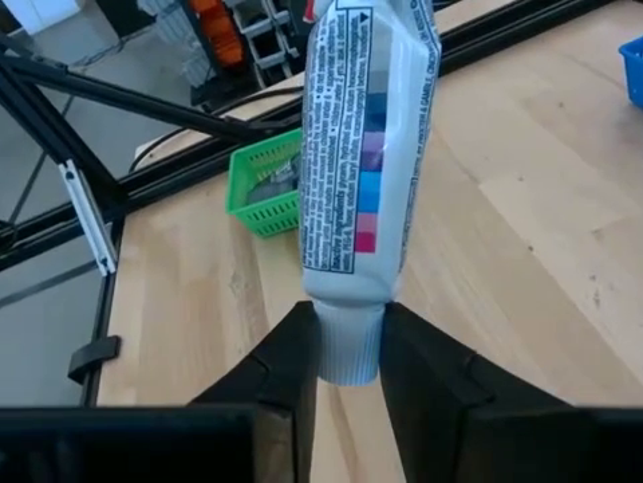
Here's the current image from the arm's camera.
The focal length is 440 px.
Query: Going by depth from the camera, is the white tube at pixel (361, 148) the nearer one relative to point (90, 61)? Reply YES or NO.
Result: YES
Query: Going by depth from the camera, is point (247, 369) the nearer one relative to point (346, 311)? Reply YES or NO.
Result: YES
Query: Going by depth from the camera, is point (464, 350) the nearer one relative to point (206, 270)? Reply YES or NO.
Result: YES
